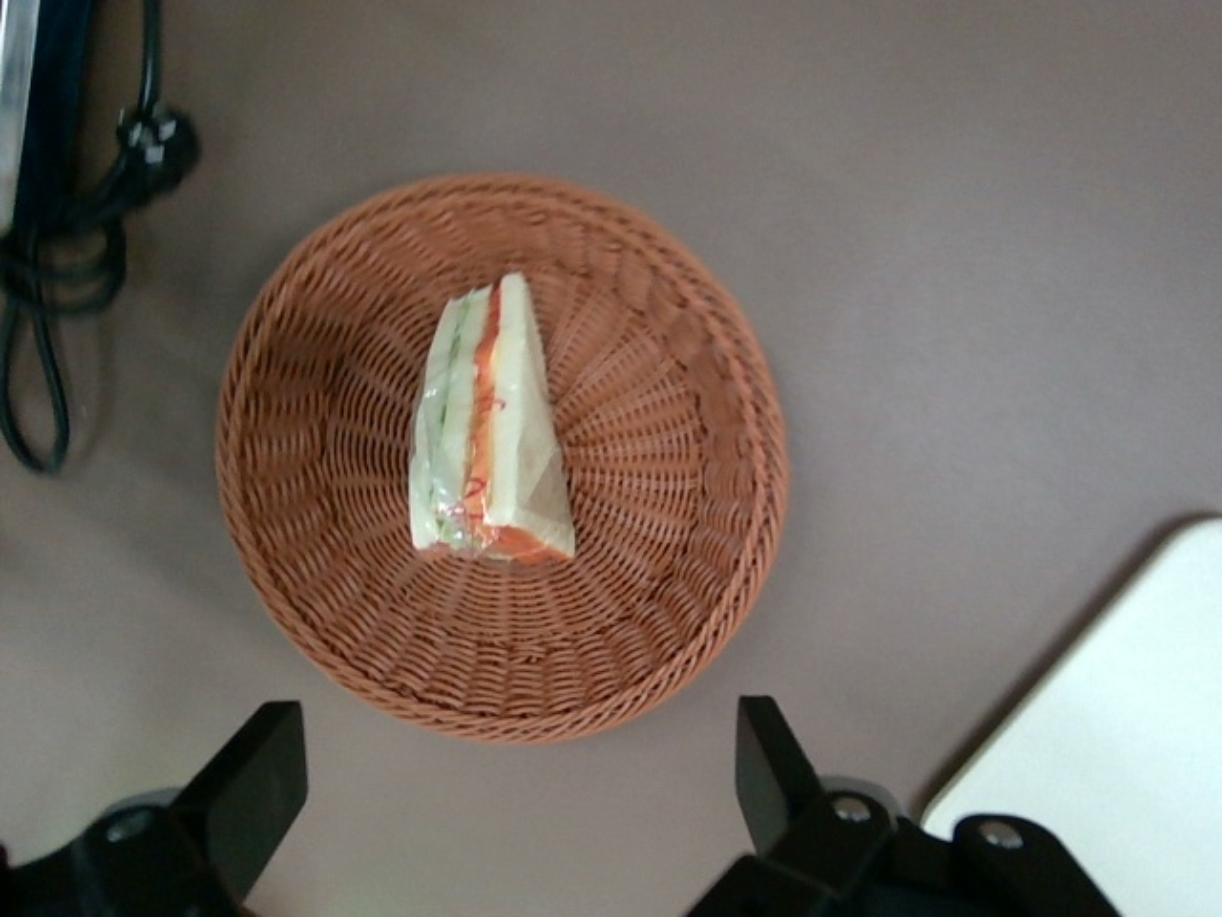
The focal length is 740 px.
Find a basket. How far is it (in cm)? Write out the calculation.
Position in the image: (652, 595)
Edges: (216, 459), (787, 459)
Size in pixels = 787 - 216 = 571 px
True size: about 29.3 cm
Depth = focal length * true size / size in pixels = 740 * 29.3 / 571 = 38.0 cm
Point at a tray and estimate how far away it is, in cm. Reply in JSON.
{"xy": [1127, 744], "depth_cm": 42.3}
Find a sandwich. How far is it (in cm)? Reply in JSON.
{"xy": [489, 423], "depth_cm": 32.2}
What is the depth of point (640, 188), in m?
0.392
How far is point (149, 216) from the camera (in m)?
0.419
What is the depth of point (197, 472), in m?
0.447
